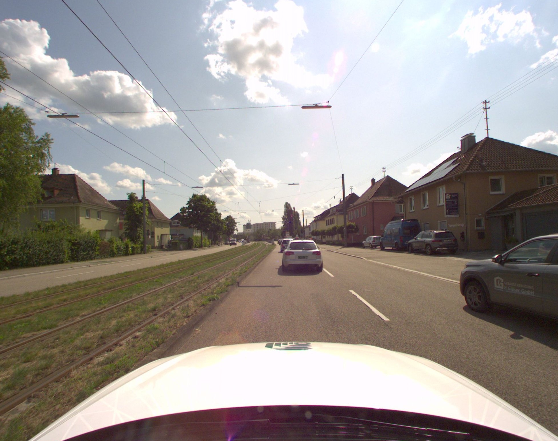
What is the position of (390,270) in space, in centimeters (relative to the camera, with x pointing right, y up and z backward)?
(504, -225, -1231)

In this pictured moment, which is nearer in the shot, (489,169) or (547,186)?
(547,186)

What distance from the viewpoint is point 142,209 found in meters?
40.6

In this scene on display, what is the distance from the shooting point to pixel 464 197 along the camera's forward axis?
20.2 meters

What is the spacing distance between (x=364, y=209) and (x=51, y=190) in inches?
1672

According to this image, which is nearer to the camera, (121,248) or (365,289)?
(365,289)

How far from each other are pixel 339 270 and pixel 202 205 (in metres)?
51.6

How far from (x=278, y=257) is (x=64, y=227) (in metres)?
21.7

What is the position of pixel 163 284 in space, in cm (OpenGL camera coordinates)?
(-411, -227, -989)

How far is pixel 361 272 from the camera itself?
38.7 ft

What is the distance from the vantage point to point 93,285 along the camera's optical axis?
10603 millimetres

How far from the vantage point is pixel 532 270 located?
14.2 ft

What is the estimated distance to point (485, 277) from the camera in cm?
526

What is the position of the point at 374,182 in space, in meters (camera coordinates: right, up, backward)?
(17.47, 6.72, -50.51)

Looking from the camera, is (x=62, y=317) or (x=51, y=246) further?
(x=51, y=246)

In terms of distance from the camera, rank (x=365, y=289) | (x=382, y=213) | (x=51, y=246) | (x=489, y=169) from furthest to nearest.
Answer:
(x=382, y=213) → (x=51, y=246) → (x=489, y=169) → (x=365, y=289)

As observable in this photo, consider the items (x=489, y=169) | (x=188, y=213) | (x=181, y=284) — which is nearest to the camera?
(x=181, y=284)

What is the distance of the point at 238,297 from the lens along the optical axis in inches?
285

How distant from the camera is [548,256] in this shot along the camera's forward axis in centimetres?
415

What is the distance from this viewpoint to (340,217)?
2540 inches

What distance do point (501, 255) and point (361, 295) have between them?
10.3 ft

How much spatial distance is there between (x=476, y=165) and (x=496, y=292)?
18138mm

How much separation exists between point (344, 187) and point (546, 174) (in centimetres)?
2427
